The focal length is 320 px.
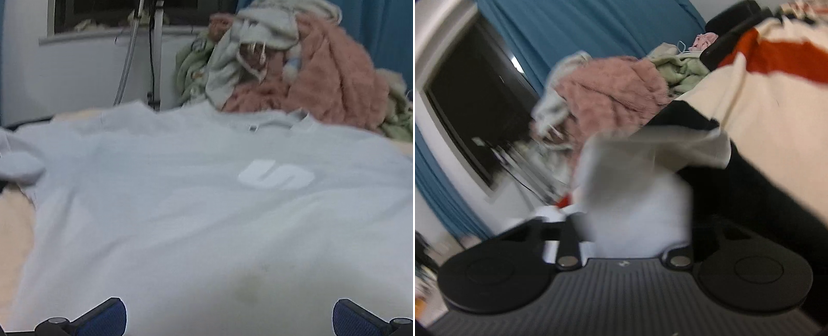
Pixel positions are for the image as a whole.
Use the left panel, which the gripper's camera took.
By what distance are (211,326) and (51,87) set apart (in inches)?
65.77

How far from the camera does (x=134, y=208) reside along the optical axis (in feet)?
1.02

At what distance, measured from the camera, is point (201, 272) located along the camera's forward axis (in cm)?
23.3

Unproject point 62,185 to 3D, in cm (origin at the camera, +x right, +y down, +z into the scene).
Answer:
(-15.5, 1.4, 32.2)

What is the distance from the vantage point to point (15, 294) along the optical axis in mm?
200

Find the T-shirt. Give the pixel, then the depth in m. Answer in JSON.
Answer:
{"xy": [228, 204], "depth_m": 0.329}

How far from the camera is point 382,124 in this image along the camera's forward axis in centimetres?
118.4

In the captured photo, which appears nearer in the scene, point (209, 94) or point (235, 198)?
point (235, 198)

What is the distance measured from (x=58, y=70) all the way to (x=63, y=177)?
1427mm

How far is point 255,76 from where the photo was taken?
113.5cm

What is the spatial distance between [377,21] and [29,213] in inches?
70.51

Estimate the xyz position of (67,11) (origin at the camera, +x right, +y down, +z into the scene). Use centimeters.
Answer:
(-75.1, -87.5, 149.2)

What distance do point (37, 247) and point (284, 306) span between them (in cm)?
19.6

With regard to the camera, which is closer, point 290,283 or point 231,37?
point 290,283

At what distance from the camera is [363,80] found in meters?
1.06

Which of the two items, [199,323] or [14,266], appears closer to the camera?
[199,323]

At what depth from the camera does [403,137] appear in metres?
1.14

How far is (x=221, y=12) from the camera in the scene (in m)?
1.59
